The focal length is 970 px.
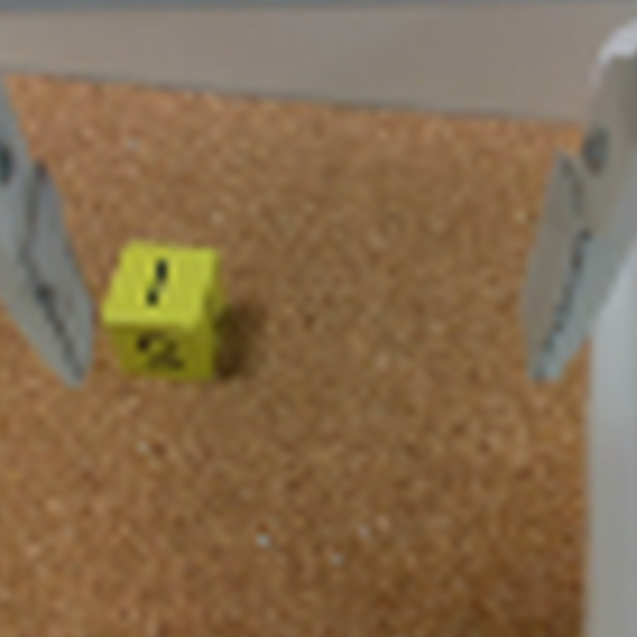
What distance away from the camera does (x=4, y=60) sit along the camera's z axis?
1.655ft

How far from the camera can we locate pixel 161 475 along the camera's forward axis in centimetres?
33.7

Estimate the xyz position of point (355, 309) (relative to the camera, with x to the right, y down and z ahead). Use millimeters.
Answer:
(14, -4, 375)

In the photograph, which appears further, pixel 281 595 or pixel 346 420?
pixel 346 420

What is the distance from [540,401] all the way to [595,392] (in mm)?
101

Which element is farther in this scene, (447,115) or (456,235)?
(447,115)

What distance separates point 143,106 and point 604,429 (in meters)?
0.28

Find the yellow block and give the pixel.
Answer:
(161, 309)

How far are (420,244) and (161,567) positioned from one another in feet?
0.53

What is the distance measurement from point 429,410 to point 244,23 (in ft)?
0.78

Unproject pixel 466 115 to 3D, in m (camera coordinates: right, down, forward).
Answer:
(0.066, -0.091, 0.435)

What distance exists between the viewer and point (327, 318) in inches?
14.69

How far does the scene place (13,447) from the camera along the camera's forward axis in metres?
0.34

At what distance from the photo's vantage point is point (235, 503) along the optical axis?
330mm

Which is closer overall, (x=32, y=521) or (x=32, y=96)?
(x=32, y=521)

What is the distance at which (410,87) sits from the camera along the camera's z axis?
0.50 meters

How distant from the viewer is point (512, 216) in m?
0.40

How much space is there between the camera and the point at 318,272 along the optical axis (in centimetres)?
38.6
